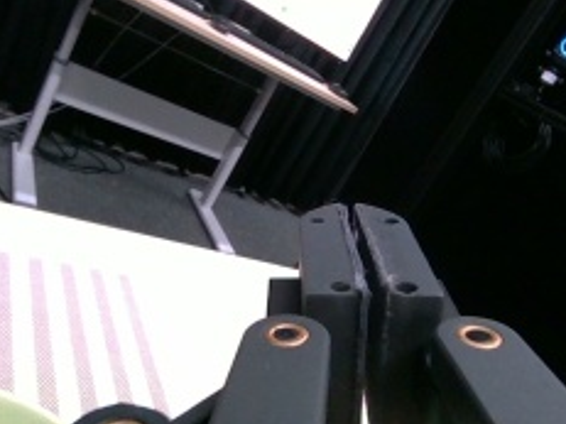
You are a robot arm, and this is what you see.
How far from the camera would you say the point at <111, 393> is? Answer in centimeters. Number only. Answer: 32.5
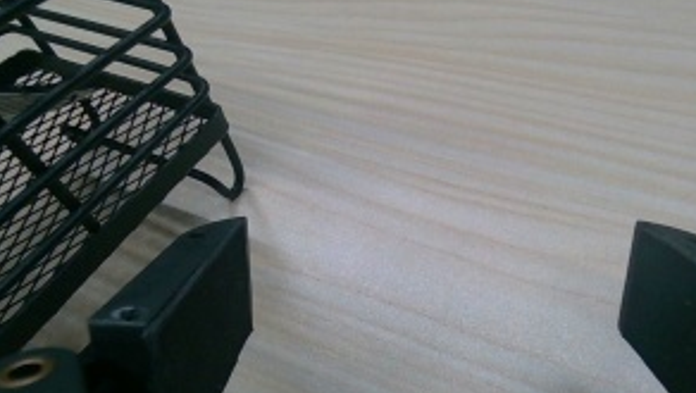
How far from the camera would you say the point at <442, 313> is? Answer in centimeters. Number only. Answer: 12.8
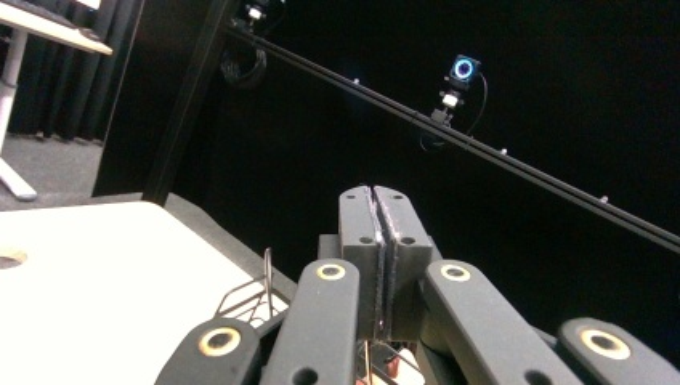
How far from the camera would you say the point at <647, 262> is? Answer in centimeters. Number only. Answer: 97.1
